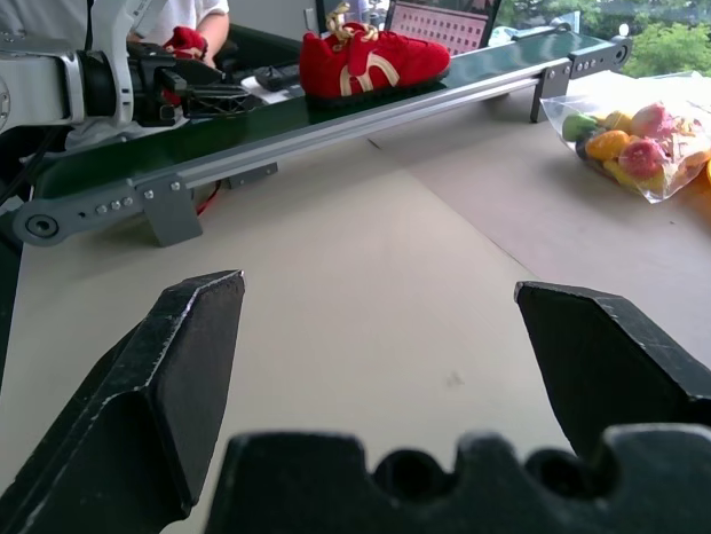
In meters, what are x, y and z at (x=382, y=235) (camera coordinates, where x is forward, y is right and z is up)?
(0.410, 0.025, 0.029)

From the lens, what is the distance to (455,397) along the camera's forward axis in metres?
0.267

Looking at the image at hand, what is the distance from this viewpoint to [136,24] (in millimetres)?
350

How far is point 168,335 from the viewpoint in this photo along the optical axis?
0.216ft

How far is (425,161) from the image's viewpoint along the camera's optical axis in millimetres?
506

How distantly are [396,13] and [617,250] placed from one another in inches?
34.37

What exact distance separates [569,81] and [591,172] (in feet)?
0.411

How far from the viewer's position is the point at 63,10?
2.449 ft

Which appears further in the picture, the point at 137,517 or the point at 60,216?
the point at 60,216

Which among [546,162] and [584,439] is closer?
[584,439]

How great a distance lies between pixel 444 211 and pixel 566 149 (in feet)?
0.585

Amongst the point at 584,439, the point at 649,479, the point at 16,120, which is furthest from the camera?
the point at 16,120

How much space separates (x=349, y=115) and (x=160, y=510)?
0.392m

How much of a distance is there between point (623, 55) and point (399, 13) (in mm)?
617

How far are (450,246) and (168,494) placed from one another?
34.2cm

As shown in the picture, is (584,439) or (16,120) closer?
(584,439)

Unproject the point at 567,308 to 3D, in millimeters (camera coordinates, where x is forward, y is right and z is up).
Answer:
(84, 39, -8)

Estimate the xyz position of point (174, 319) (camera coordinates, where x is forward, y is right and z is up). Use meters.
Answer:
(0.069, -0.028, -0.008)

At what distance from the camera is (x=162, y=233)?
1.279ft

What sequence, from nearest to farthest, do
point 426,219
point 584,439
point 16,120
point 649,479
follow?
point 649,479
point 584,439
point 16,120
point 426,219

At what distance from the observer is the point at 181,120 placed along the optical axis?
41.0 cm

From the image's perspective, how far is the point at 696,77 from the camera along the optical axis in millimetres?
468

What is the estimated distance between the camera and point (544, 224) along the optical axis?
0.396 m
